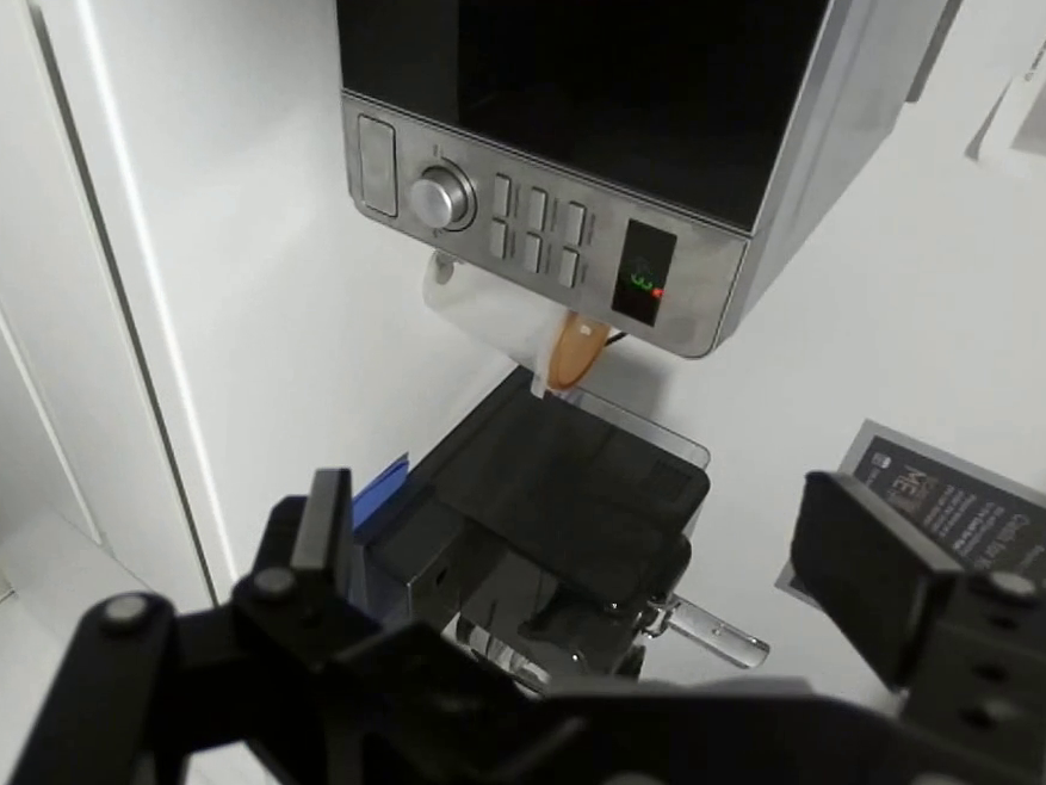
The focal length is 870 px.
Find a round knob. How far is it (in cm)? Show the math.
Pixel: (439, 192)
Edges: (419, 178), (461, 220)
Size in pixels = sqrt((461 - 419)**2 + (220 - 178)**2) = 59 px
Actual size ~ 3.1 cm
Distance = focal length * actual size / size in pixels = 870 * 3.1 / 59 = 45.7 cm
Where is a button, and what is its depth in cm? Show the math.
Pixel: (376, 133)
Edges: (375, 120), (379, 212)
Size in pixels = sqrt((379 - 375)**2 + (212 - 120)**2) = 92 px
Actual size ~ 5.5 cm
Distance = focal length * actual size / size in pixels = 870 * 5.5 / 92 = 52.0 cm
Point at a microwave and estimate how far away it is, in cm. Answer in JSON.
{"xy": [619, 121], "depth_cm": 38.0}
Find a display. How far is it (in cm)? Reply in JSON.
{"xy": [651, 243], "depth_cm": 40.3}
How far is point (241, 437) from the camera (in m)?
0.613
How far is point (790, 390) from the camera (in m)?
0.942
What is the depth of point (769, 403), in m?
0.971
